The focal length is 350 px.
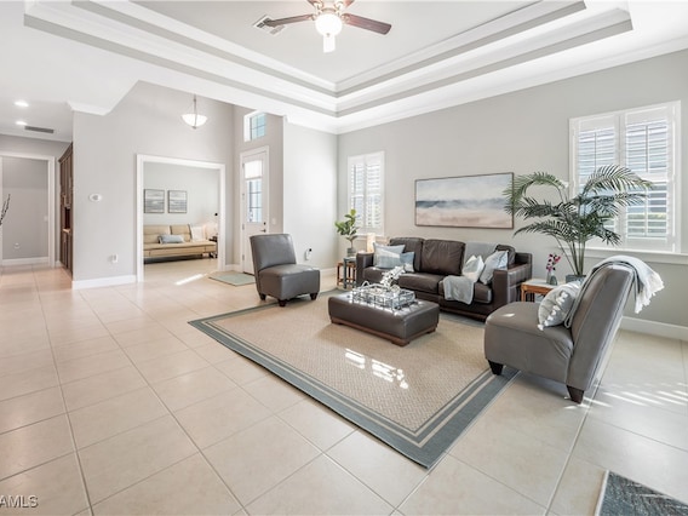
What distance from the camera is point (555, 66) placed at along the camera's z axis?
421 centimetres

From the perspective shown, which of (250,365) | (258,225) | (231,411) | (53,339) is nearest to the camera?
(231,411)

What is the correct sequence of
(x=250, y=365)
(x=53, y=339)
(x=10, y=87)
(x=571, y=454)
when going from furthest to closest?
(x=10, y=87) > (x=53, y=339) > (x=250, y=365) > (x=571, y=454)

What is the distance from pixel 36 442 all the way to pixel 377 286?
2969mm

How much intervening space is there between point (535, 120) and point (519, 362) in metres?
3.46

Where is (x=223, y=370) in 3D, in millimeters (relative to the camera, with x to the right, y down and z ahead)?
(-978, 907, 2836)

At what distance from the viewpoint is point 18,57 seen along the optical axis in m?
3.95

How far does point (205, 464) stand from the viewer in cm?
176

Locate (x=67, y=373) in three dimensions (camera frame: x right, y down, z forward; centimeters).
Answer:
(-217, 91, 274)

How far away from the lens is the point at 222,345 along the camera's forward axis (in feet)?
11.0

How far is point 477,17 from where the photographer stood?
3.85 metres

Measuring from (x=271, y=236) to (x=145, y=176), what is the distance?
20.8 feet

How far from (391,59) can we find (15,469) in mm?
5523

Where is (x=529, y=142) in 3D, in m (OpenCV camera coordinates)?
(2.44, -1.52, 4.64)

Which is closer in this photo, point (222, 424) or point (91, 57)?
point (222, 424)

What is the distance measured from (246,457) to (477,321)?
320 centimetres

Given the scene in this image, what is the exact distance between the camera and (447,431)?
205cm

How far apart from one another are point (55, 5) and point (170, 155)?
11.8ft

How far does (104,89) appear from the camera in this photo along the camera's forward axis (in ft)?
16.0

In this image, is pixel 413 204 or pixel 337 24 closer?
pixel 337 24

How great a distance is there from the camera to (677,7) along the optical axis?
3018 mm

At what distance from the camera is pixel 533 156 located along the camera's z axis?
4609 millimetres

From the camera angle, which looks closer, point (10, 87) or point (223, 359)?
point (223, 359)
